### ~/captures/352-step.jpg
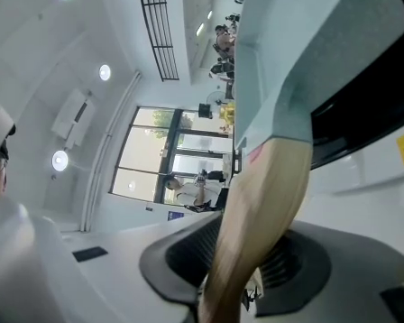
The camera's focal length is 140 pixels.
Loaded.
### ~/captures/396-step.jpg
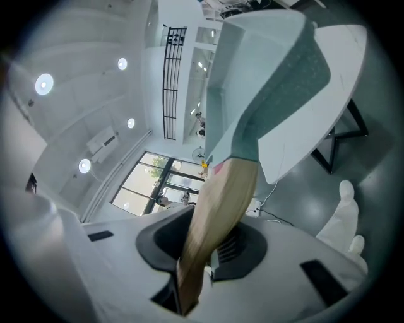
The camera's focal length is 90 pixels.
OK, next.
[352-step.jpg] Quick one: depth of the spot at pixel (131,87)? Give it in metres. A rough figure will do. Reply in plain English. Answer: Roughly 5.0 metres from the viewpoint.
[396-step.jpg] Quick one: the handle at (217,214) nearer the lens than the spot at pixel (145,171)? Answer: Yes
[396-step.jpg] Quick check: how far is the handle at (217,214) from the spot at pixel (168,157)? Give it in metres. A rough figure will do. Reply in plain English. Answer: roughly 5.8 metres
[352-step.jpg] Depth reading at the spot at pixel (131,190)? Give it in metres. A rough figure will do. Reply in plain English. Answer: Roughly 4.8 metres from the viewpoint.
